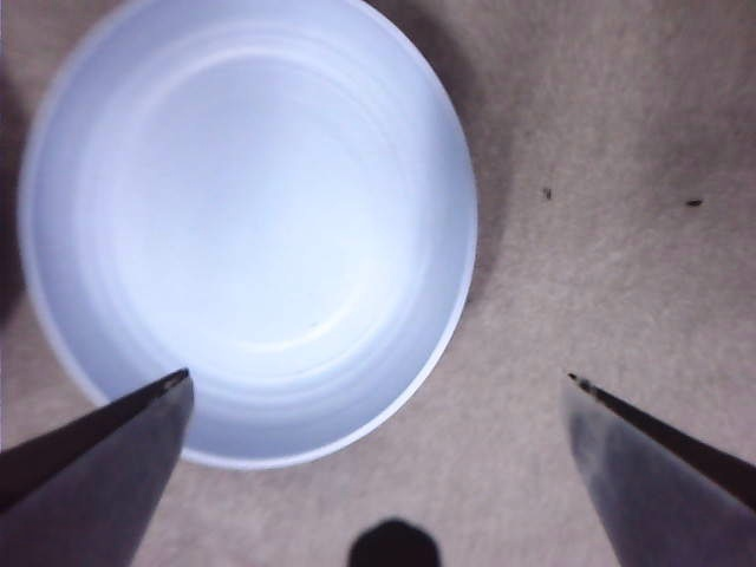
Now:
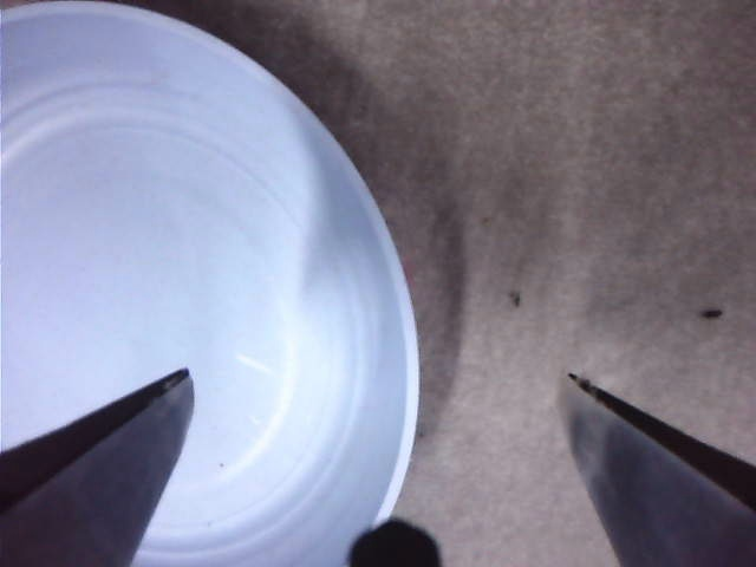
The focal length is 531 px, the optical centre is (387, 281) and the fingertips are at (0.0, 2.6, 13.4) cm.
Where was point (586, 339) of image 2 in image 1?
[600, 223]
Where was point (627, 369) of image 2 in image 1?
[629, 246]
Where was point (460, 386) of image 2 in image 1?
[501, 262]
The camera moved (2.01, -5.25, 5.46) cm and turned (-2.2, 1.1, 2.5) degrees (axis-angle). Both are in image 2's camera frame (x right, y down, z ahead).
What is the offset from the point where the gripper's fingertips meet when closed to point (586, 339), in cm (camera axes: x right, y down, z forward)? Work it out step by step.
Same point in image 1: (600, 223)
Lens distortion: small
Corrected for the turn = (600, 223) rotated by (2.2, -1.1, -2.5) degrees = (586, 194)
Disparity in y = 194 - 339 = -145 px
Pixels from centre = 194 - 281 = -87 px
Depth = (focal length × move down - pixels from centre × move ahead) / disparity = (531 × (-5.25) - (-87) × 5.46) / (-145) = (-2787.75 - (-475.02)) / (-145) = -2312.73 / (-145) = 15.9 cm
Right of the camera = (x - centre x) × depth / focal length = (586 - 387) × 15.9 / 531 = 6.0 cm
Down from the camera = (y - centre y) × depth / focal length = (339 - 281) × 15.9 / 531 = 1.7 cm
From the fingertips = (right, down, depth) - fingertips = (6.0, 1.7, 15.9) - (0.0, 2.6, 13.4) = (6.0, -0.9, 2.5) cm
Between the fingers? no
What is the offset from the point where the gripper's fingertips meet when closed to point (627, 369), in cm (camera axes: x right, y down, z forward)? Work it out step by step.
Same point in image 1: (629, 246)
Lens distortion: small
Corrected for the turn = (629, 246) rotated by (2.2, -1.1, -2.5) degrees = (615, 216)
Disparity in y = 216 - 369 = -153 px
Pixels from centre = 216 - 281 = -65 px
Depth = (focal length × move down - pixels from centre × move ahead) / disparity = (531 × (-5.25) - (-65) × 5.46) / (-153) = (-2787.75 - (-354.9)) / (-153) = -2432.85 / (-153) = 15.9 cm
Right of the camera = (x - centre x) × depth / focal length = (627 - 387) × 15.9 / 531 = 7.2 cm
Down from the camera = (y - centre y) × depth / focal length = (369 - 281) × 15.9 / 531 = 2.6 cm
From the fingertips = (right, down, depth) - fingertips = (7.2, 2.6, 15.9) - (0.0, 2.6, 13.4) = (7.2, 0.0, 2.5) cm
Between the fingers? no
